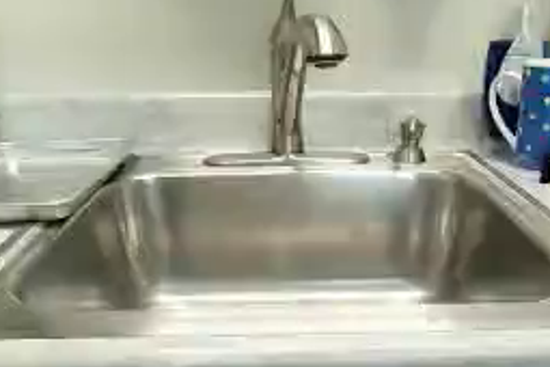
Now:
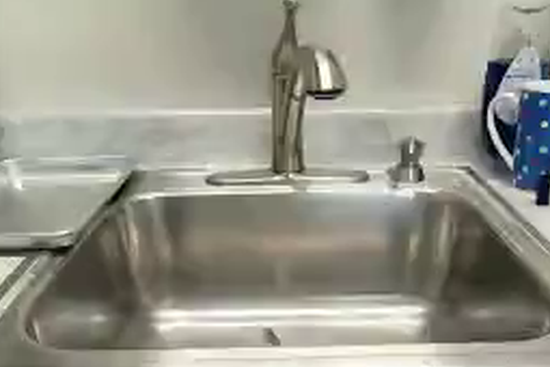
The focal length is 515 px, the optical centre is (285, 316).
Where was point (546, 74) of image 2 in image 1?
[549, 53]
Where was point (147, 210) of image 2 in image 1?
[144, 190]
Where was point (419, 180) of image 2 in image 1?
[420, 161]
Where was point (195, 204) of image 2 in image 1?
[192, 184]
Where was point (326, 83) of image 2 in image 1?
[326, 47]
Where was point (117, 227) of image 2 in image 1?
[113, 204]
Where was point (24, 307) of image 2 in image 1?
[14, 273]
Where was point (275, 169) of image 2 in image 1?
[274, 151]
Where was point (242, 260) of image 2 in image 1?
[241, 243]
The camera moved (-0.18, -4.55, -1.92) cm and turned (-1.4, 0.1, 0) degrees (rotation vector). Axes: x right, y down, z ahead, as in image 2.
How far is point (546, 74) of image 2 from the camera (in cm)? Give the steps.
In image 1: (549, 53)
Lens distortion: small
With the camera's turn undone = (549, 53) rotated by (1.4, -0.1, 0) degrees = (551, 37)
Parallax in y = 37 − 74 = -37 px
Pixels from centre = 37 − 316 = -279 px
Depth = (focal length × move down − pixels from centre × move ahead) / parallax = (515 × (-4.55) − (-279) × (-1.92)) / (-37) = (-2343.25 − 535.68) / (-37) = -2878.93 / (-37) = 77.8 cm
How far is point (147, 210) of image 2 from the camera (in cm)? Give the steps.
In image 1: (144, 190)
Lens distortion: small
With the camera's turn undone = (144, 190) rotated by (1.4, -0.1, 0) degrees = (142, 177)
Parallax in y = 177 − 210 = -33 px
Pixels from centre = 177 − 316 = -139 px
Depth = (focal length × move down − pixels from centre × move ahead) / parallax = (515 × (-4.55) − (-139) × (-1.92)) / (-33) = (-2343.25 − 266.88) / (-33) = -2610.13 / (-33) = 79.1 cm
